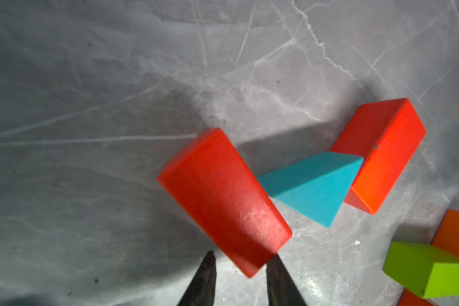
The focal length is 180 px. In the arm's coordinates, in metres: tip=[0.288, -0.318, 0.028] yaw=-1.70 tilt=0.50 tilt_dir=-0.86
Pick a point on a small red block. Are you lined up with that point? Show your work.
Small red block: at (206, 177)
Going straight down, the gripper lands at: (238, 243)
Offset right in the picture ≈ -0.022 m
Offset up in the picture ≈ 0.047 m
Picture right, in the arm's axes = (cos(yaw), sin(yaw)) = (cos(-1.70), sin(-1.70)) = (-0.129, -0.992)
Picture up, in the arm's axes = (-sin(yaw), cos(yaw)) = (0.992, -0.129)
Move = offset right × picture right + offset up × picture up = -0.022 × (-0.129, -0.992) + 0.047 × (0.992, -0.129) = (0.049, 0.016) m
New position = tip + move = (0.288, -0.318) + (0.049, 0.016) = (0.337, -0.302) m
Distance to move = √(0.049² + 0.016²) = 0.052 m
Lined up (within 0.02 m)? 0.052 ≥ 0.02, so no
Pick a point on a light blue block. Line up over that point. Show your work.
Light blue block: at (311, 185)
Going straight down, the gripper lands at: (238, 243)
Offset right in the picture ≈ 0.026 m
Offset up in the picture ≈ 0.040 m
Picture right, in the arm's axes = (cos(yaw), sin(yaw)) = (cos(-1.70), sin(-1.70)) = (-0.129, -0.992)
Picture up, in the arm's axes = (-sin(yaw), cos(yaw)) = (0.992, -0.129)
Move = offset right × picture right + offset up × picture up = 0.026 × (-0.129, -0.992) + 0.040 × (0.992, -0.129) = (0.036, -0.031) m
New position = tip + move = (0.288, -0.318) + (0.036, -0.031) = (0.324, -0.349) m
Distance to move = √(0.036² + (-0.031)²) = 0.048 m
Lined up before moving (within 0.02 m)? 0.048 ≥ 0.02, so no
